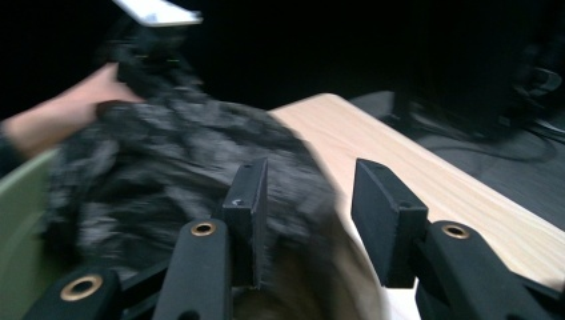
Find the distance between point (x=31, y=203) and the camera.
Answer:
8.3 in or so.
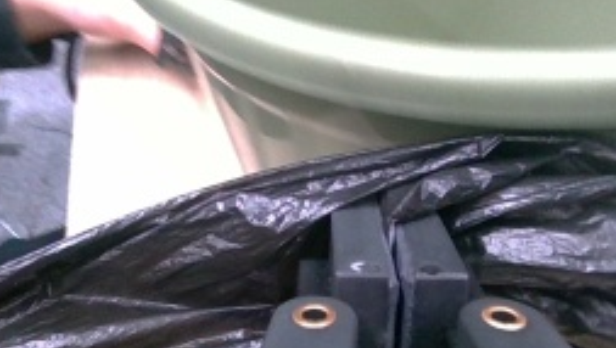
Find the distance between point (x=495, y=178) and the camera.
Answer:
3.7 in or so.
